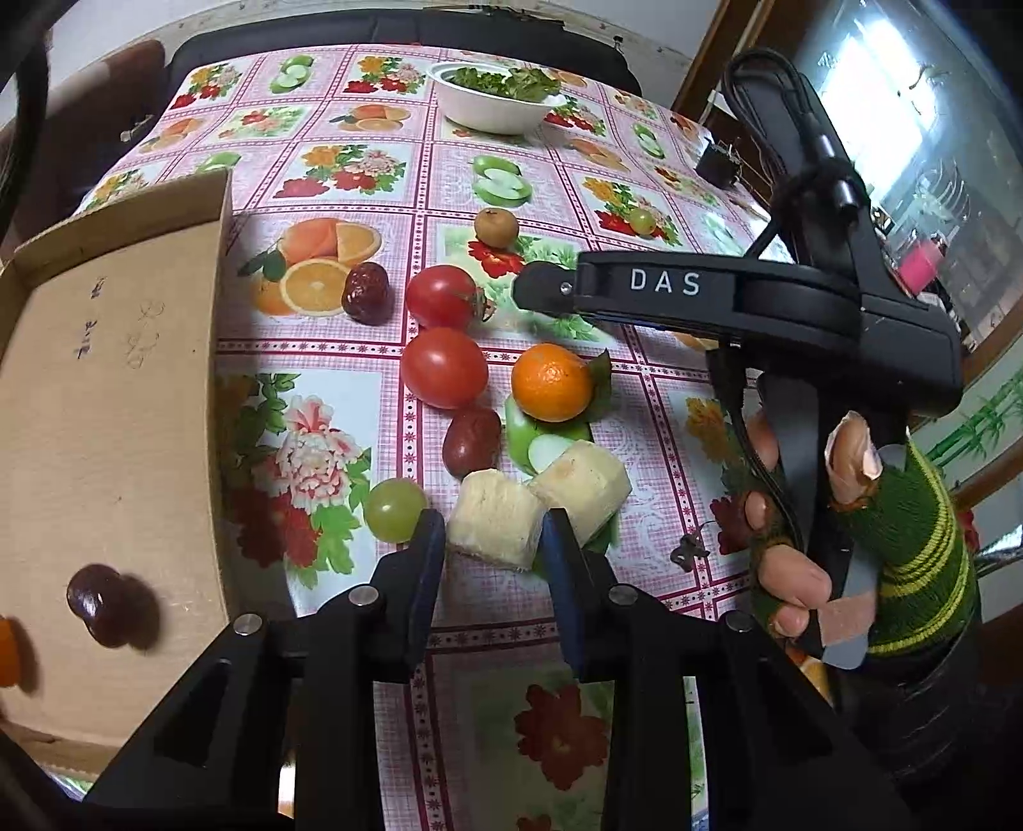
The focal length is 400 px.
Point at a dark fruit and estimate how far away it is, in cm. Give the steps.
Location: (474, 431)
Edges: (443, 440), (499, 446)
Apparent size = √((499 − 443)² + (446 − 440)²) = 56 px
Real size ≈ 2.1 cm
Distance from the camera = focal length × real size ÷ apparent size = 400 × 2.1 ÷ 56 = 15.0 cm
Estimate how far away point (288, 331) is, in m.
0.16
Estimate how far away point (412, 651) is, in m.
0.07
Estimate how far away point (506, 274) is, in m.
0.22
